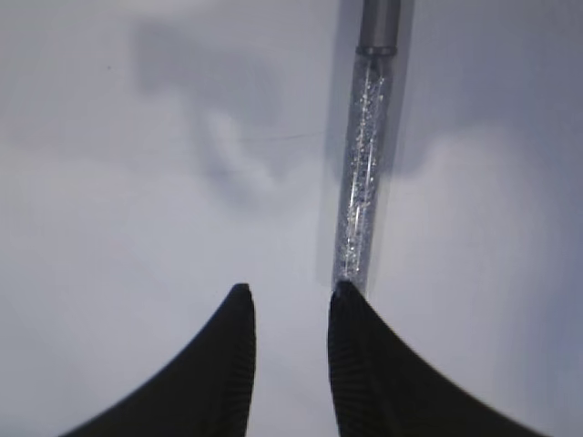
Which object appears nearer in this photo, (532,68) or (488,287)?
(532,68)

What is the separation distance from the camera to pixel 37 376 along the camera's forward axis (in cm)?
24.5

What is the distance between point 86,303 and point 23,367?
6.5cm

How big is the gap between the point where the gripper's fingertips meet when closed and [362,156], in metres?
0.07

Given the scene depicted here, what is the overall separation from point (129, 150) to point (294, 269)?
0.283 feet

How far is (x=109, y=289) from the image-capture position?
0.708 ft

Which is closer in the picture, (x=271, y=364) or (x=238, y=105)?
(x=238, y=105)

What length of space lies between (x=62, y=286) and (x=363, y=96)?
171mm

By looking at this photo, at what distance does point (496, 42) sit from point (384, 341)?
0.12 metres

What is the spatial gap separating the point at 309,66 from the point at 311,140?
0.03m

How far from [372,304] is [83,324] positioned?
0.473 feet

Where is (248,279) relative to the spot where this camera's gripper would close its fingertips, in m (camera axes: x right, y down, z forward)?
(-0.019, 0.009, 0.079)

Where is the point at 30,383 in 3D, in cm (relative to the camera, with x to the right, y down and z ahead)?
(-14.5, 10.0, 24.8)

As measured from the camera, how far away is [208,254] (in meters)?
0.20

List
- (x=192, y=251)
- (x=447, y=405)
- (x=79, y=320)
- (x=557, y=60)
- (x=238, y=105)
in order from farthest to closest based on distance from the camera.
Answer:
1. (x=79, y=320)
2. (x=192, y=251)
3. (x=238, y=105)
4. (x=557, y=60)
5. (x=447, y=405)

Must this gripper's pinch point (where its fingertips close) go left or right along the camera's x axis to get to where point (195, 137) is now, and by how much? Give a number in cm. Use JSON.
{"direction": "left", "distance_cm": 3.9}

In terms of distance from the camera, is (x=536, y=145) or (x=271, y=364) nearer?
(x=536, y=145)

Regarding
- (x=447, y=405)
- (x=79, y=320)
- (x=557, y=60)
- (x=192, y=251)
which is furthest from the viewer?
(x=79, y=320)

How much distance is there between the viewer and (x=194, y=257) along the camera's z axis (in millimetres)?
201

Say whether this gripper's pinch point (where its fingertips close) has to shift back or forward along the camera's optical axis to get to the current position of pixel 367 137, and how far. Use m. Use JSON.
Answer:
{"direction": "forward", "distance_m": 0.039}

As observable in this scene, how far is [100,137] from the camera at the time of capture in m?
0.19

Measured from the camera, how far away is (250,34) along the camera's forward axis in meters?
0.17

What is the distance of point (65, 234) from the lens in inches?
8.28

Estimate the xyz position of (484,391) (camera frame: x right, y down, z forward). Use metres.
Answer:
(0.083, 0.083, 0.196)

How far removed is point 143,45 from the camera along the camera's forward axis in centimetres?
17.4

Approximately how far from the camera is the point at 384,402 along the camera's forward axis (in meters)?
0.07

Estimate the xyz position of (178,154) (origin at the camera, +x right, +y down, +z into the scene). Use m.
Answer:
(-0.048, -0.020, 0.186)
